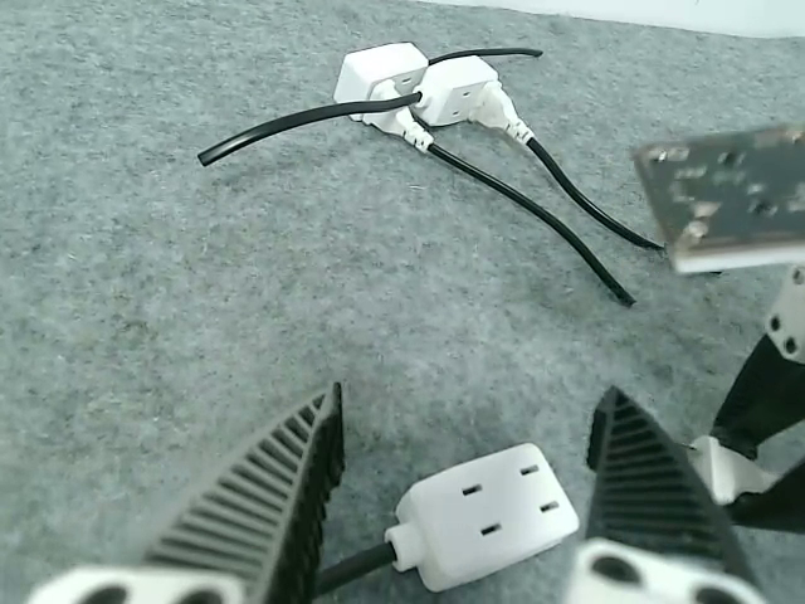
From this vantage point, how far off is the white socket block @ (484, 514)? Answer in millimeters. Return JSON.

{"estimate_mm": 167}

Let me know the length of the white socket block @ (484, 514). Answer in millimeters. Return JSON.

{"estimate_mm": 57}

